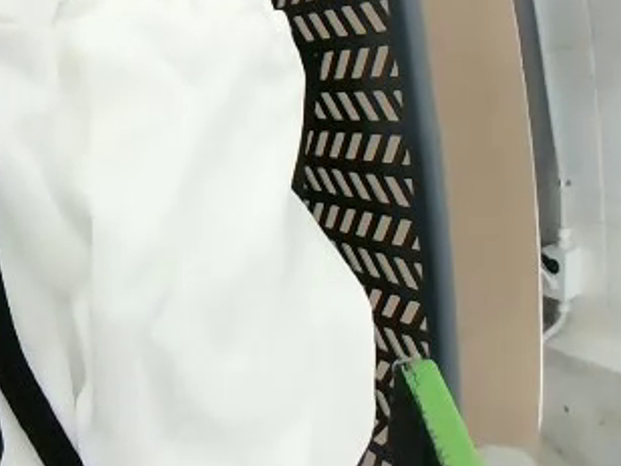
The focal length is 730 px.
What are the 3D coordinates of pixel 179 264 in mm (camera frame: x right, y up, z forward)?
(-32, -8, 180)

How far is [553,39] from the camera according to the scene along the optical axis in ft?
5.317

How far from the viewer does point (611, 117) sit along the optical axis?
1539 mm

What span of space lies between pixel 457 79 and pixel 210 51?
0.286 meters

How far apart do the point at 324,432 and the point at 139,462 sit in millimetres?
59

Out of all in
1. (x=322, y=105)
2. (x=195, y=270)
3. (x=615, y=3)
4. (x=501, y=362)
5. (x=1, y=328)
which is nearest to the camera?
(x=1, y=328)

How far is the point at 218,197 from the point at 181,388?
5.1cm

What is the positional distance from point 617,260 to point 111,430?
1.631 m

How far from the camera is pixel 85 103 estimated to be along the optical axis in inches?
6.34

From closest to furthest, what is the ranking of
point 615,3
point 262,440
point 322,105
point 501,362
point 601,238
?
point 262,440, point 322,105, point 501,362, point 615,3, point 601,238

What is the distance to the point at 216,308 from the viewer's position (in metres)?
0.189

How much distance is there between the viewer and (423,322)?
0.974 feet

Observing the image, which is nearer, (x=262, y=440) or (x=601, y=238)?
(x=262, y=440)

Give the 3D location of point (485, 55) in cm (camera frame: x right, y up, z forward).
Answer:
(11.4, 11.0, 44.6)

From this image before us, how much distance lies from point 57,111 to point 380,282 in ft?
0.615

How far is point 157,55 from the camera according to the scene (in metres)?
0.170

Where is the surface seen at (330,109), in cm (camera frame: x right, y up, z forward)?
(0.9, 5.3, 31.2)

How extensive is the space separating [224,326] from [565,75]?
63.53 inches

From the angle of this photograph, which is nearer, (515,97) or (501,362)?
(515,97)

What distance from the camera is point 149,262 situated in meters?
0.174

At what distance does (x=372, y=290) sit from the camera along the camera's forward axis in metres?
0.322

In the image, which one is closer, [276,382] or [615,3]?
[276,382]

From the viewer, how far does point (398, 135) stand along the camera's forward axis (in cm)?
28.0
